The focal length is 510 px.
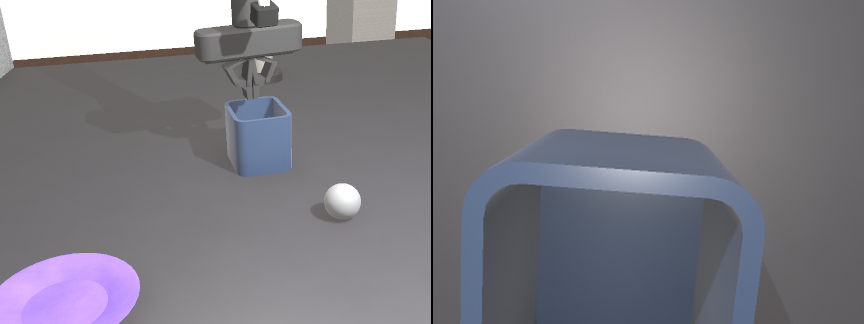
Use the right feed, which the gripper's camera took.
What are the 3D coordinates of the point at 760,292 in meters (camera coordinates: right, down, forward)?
(0.050, 0.059, 0.228)

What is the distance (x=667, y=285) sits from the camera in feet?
0.734

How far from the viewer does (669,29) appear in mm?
208

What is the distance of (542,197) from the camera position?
0.216 metres

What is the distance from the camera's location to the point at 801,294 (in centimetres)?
22.8

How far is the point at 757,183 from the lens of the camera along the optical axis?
0.220 metres

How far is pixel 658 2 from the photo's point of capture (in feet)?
0.678

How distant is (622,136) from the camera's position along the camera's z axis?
0.204m

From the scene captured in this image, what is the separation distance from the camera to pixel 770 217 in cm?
22.2

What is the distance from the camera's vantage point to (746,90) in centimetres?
21.3

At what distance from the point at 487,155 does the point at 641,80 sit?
0.073 meters

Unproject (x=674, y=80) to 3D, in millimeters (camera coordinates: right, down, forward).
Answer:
(11, -34, 212)

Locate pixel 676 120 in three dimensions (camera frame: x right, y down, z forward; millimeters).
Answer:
(12, -17, 215)
